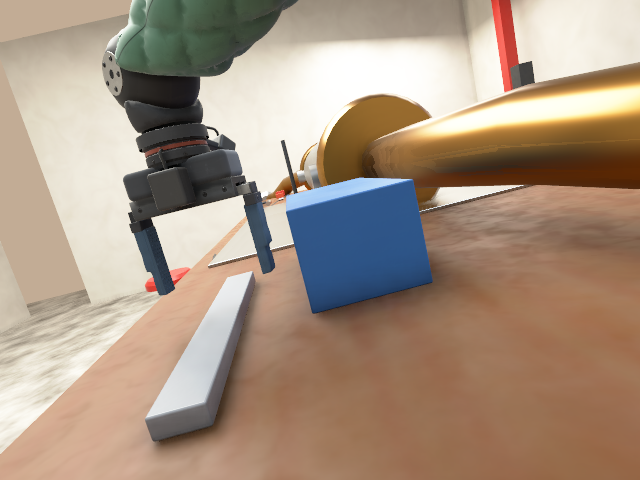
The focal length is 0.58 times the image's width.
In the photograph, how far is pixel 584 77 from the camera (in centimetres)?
35.0

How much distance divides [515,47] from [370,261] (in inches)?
170.26

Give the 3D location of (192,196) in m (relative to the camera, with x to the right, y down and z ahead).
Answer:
(-0.123, -0.042, 0.368)

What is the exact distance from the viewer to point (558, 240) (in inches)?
16.96

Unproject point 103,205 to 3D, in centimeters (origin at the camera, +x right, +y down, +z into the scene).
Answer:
(-275.6, -43.9, 485.3)

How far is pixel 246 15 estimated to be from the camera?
264 mm

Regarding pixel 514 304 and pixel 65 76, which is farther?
pixel 65 76

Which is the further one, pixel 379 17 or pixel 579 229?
pixel 379 17

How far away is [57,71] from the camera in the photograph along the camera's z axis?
4555 millimetres

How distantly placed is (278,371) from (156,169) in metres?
0.228

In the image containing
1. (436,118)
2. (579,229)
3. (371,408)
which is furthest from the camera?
(436,118)

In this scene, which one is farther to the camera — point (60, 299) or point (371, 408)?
point (60, 299)

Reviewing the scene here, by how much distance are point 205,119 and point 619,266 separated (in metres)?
5.011

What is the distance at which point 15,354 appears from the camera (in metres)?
3.658

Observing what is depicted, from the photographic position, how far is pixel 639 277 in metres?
0.301

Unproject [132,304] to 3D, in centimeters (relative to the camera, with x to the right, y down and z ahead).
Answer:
(-221.8, 76.3, 451.1)

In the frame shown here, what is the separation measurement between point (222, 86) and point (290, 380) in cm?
503.7

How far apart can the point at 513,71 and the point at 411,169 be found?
3.289 m

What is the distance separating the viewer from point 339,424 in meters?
0.217

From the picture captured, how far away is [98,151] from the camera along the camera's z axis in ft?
15.557

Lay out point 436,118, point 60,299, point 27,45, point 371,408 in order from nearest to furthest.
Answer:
point 371,408 < point 436,118 < point 27,45 < point 60,299

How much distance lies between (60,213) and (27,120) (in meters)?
1.160

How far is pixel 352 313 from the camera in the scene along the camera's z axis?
1.210 ft
